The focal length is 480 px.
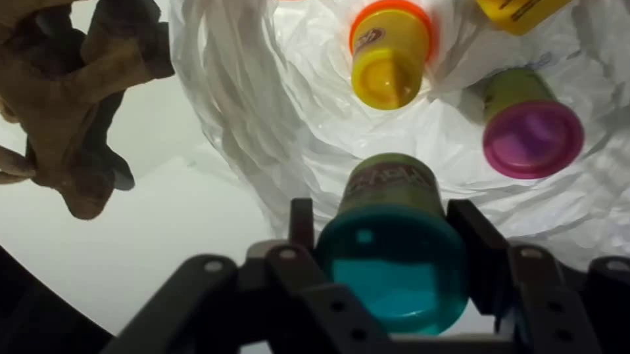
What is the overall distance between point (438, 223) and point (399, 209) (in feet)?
0.04

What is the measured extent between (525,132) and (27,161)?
1.115 ft

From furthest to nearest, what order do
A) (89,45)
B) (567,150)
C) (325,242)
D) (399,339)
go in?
(89,45), (567,150), (325,242), (399,339)

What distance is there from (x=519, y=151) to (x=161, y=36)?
230mm

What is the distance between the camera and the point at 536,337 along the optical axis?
0.292 feet

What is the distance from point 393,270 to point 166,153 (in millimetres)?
293

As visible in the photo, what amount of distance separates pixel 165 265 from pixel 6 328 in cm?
104.1

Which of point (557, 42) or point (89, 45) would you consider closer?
point (557, 42)

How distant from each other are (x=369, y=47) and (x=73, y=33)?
21.5 centimetres

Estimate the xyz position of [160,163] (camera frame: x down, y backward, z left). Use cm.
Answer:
(-1.1, -40.6, 13.2)

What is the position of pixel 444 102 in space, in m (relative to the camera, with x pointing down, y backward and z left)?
(-0.048, -0.312, -0.083)

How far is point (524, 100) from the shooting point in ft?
0.86

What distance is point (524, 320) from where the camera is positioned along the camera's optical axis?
95 mm

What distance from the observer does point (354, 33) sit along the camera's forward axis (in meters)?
0.29

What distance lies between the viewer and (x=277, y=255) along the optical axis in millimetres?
125

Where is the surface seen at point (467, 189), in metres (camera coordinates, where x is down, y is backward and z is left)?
(0.009, -0.346, -0.107)

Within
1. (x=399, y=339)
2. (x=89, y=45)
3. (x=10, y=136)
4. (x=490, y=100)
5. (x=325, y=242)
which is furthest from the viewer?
(x=10, y=136)

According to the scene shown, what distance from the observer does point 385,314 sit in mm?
151

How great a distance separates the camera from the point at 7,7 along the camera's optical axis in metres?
0.27

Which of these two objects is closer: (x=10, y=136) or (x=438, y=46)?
(x=438, y=46)

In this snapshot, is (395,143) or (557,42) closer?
(557,42)

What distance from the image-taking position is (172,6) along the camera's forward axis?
0.22 meters

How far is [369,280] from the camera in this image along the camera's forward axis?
0.15 m
